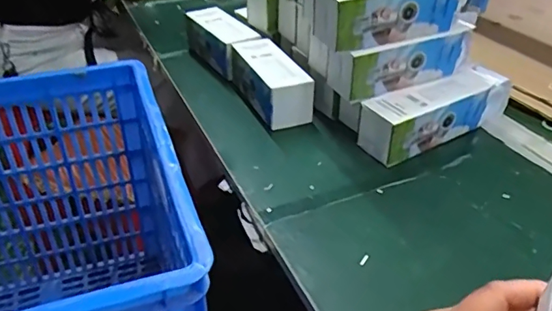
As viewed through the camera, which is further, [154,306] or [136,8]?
[136,8]

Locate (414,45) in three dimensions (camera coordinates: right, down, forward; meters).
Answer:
(0.186, -0.149, 0.682)

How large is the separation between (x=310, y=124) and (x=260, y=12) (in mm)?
245

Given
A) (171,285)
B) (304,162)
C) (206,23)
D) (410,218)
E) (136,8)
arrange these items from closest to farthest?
(171,285) → (410,218) → (304,162) → (206,23) → (136,8)

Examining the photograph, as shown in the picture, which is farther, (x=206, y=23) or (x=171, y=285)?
(x=206, y=23)

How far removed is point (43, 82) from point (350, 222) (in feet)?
1.553

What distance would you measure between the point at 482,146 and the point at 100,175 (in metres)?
0.604

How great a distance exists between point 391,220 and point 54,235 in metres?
0.585

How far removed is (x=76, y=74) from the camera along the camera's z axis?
2.404ft

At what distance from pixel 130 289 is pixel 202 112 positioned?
45.0 centimetres

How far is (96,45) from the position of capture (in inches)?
53.89

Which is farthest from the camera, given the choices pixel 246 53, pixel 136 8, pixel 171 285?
pixel 136 8

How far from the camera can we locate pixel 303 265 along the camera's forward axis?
1.795 feet

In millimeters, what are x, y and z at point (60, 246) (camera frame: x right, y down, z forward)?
(-376, 160, 883)

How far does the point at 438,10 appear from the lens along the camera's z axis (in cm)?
66.9

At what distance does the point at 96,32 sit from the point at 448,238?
1.136 m

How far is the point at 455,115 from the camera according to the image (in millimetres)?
703

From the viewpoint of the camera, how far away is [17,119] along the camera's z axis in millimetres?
754

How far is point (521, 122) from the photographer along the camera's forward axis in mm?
780

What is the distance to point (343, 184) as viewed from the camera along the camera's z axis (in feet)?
2.164

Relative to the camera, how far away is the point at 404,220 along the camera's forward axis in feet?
1.940

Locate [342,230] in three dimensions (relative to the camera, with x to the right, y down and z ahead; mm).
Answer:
(77, 87, 587)
